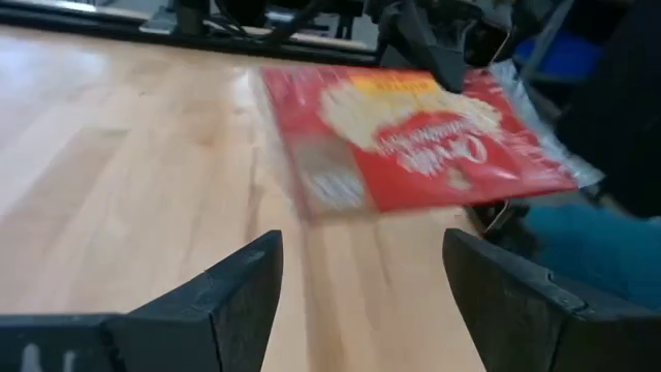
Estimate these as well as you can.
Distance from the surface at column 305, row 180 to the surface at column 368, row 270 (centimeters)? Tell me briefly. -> Roughly 18.4 cm.
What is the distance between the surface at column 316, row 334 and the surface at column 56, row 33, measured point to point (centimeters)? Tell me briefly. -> Looks like 66.0 cm.
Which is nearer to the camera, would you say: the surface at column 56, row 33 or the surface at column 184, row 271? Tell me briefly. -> Going with the surface at column 184, row 271.
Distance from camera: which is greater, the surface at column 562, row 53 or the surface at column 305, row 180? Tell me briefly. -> The surface at column 562, row 53 is more distant.
